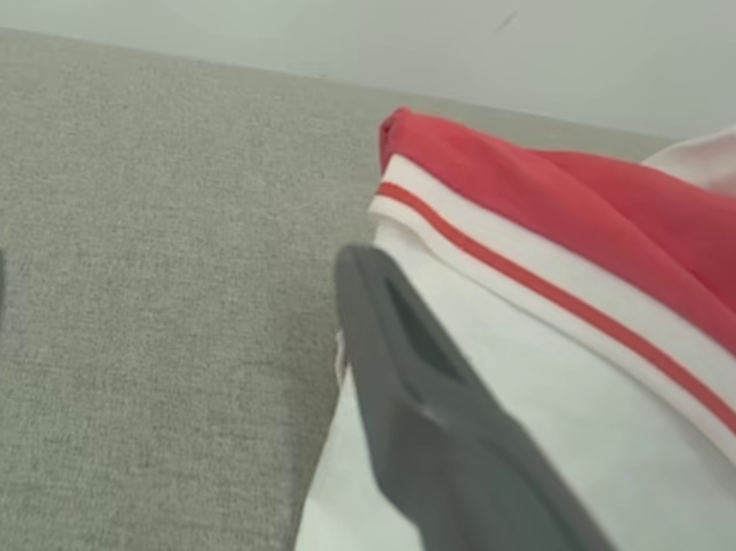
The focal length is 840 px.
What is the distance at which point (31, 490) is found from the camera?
0.193m

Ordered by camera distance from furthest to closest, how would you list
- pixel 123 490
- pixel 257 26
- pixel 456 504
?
1. pixel 257 26
2. pixel 123 490
3. pixel 456 504

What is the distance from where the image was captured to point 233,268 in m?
0.275

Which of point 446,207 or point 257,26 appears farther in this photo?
point 257,26

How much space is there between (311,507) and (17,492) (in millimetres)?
70

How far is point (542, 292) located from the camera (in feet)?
0.679

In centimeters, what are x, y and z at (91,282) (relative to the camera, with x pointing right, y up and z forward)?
(-8.4, -0.3, 25.0)

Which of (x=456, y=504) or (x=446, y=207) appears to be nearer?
(x=456, y=504)

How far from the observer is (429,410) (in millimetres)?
85

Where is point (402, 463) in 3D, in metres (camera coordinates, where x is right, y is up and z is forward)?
(0.003, -0.019, 0.089)

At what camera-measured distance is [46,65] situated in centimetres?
36.7

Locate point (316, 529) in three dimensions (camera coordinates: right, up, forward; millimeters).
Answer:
(-13, -60, 207)

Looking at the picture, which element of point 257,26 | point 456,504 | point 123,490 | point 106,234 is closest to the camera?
point 456,504

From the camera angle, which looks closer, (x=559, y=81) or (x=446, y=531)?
(x=446, y=531)

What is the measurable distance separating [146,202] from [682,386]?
6.76 inches

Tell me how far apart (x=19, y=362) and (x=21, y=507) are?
44 mm

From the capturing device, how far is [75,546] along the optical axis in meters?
0.187

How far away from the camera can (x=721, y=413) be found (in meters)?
0.209

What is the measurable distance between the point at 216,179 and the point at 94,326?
0.098 metres

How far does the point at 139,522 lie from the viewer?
0.197 m

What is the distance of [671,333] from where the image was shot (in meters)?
0.209

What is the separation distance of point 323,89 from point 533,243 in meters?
0.235

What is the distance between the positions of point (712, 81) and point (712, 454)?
56.3 cm
